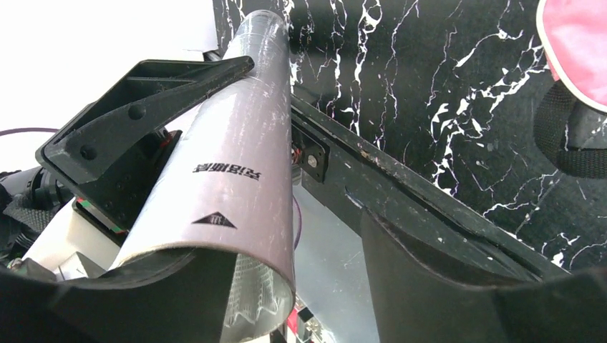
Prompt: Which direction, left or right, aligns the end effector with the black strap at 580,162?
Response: right

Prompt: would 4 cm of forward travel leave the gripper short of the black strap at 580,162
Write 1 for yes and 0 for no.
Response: 1

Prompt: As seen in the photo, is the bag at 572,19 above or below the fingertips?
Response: above

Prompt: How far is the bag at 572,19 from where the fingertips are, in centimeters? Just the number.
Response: 18.5

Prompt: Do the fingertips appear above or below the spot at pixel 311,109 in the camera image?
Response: below

